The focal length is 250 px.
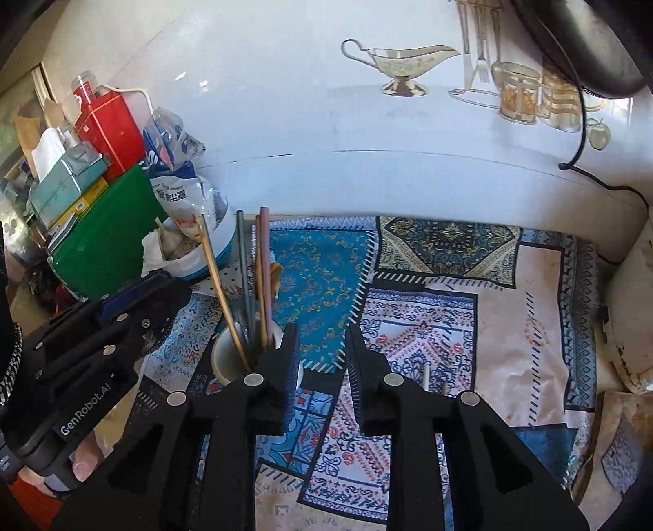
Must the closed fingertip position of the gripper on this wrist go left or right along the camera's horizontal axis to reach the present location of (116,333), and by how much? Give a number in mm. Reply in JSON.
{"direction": "left", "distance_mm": 106}

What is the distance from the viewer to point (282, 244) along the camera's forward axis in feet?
1.62

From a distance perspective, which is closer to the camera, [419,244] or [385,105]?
[385,105]

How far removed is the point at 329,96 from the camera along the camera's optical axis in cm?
26.9

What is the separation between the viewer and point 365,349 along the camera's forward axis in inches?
3.88

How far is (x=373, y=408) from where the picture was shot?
7.0 cm

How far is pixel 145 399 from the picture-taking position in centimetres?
33.5

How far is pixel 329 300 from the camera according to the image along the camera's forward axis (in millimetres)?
389

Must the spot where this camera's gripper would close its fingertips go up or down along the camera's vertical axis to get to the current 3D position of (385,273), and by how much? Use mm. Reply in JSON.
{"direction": "up", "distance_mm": 31}

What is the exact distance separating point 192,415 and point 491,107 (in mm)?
366

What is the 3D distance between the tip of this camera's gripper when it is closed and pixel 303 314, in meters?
0.26

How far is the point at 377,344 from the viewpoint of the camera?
327mm

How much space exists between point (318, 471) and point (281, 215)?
1.427 feet

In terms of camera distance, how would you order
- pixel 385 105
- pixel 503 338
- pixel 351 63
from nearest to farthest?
pixel 351 63
pixel 385 105
pixel 503 338

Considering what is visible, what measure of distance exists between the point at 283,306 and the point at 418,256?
0.24 meters

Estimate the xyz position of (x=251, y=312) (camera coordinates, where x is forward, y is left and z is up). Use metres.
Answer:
(0.274, 0.077, -0.047)

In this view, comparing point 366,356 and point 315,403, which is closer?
point 366,356

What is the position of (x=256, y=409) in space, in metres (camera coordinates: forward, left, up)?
(0.070, 0.020, -0.044)

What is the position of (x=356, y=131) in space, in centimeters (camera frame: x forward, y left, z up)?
(30.0, -5.0, 18.6)

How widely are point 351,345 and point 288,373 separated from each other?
0.103 feet

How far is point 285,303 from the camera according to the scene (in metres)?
0.40

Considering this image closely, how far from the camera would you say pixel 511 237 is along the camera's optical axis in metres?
0.31

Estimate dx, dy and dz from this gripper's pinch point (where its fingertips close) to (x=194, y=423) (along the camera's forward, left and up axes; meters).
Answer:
(-0.067, 0.041, -0.012)

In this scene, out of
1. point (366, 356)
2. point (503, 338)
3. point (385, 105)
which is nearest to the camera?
point (366, 356)

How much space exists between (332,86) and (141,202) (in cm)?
44.1

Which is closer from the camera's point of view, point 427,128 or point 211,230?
point 427,128

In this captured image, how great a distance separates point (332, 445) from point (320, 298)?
221 millimetres
